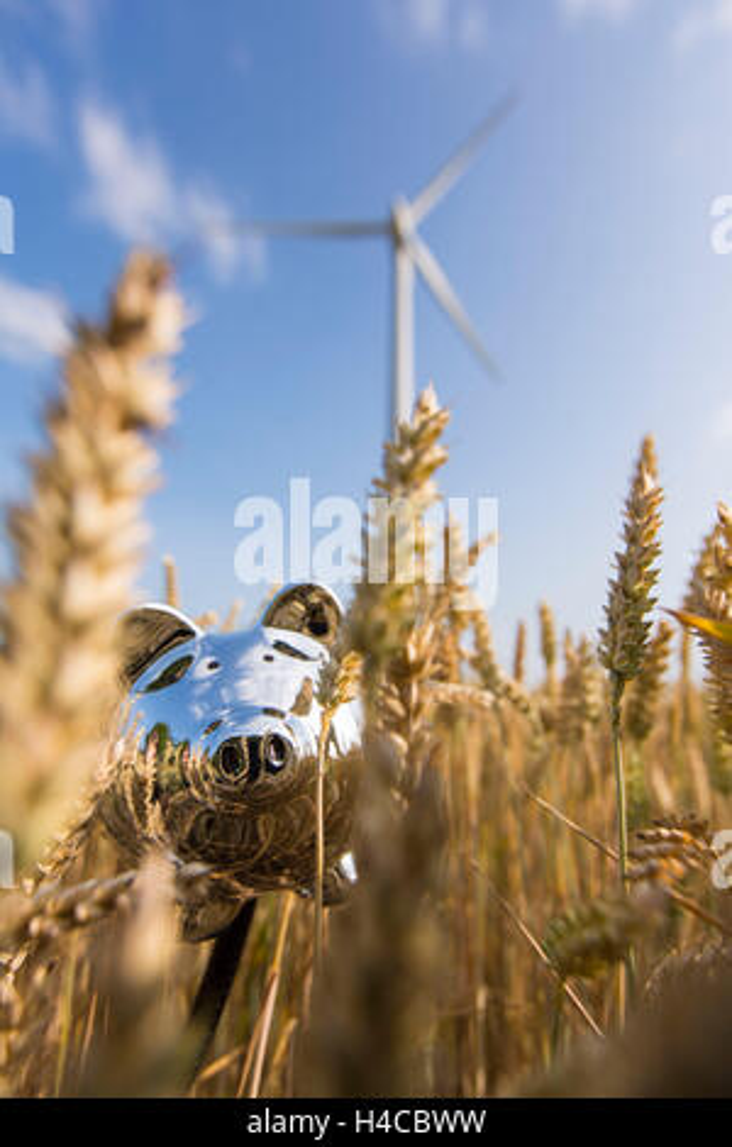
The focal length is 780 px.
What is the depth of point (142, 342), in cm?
13.9
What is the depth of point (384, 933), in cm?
13.0
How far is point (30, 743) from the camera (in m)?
0.13
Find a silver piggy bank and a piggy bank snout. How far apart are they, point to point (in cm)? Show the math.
Silver piggy bank: pixel (235, 752), depth: about 31.3 cm
Piggy bank snout: pixel (254, 755), depth: about 31.3 cm
Gap in the image plane: about 0.8 cm
Depth gap = 31.3 - 31.3 = 0.0 cm
Distance = sqrt(gap in the image plane^2 + depth gap^2) = sqrt(0.8^2 + 0.0^2) = 0.8 cm
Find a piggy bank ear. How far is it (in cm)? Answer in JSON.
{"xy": [306, 613], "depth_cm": 38.5}
